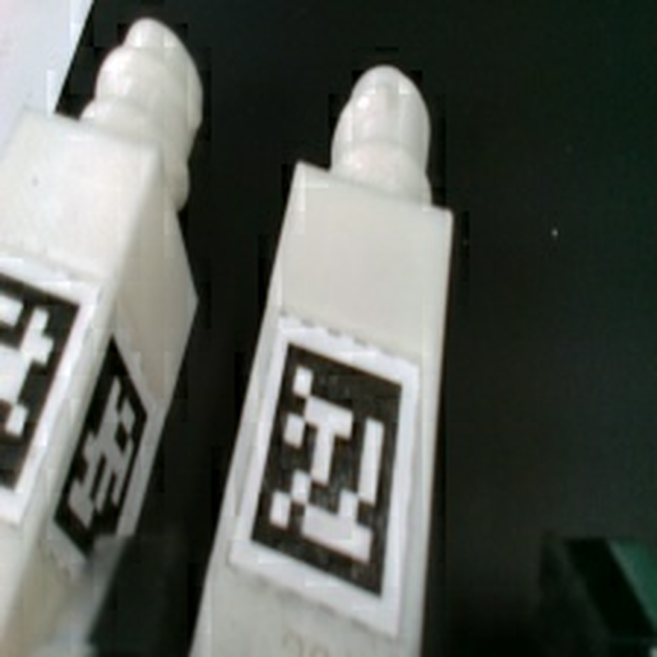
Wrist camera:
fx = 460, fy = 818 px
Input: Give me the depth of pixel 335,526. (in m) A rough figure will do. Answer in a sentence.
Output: Along the camera's viewing axis, pixel 335,526 is 0.07 m out.
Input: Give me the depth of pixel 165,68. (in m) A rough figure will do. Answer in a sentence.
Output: The z-distance from the camera to pixel 165,68 is 0.10 m.
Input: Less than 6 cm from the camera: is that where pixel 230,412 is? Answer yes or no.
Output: No
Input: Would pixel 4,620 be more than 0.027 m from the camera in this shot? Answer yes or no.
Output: Yes
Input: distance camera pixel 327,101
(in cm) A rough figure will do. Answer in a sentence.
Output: Pixel 327,101 has a depth from the camera of 13 cm.
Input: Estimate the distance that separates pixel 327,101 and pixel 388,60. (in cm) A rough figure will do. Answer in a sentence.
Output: Measured in 3D, the distance from pixel 327,101 to pixel 388,60 is 2 cm.
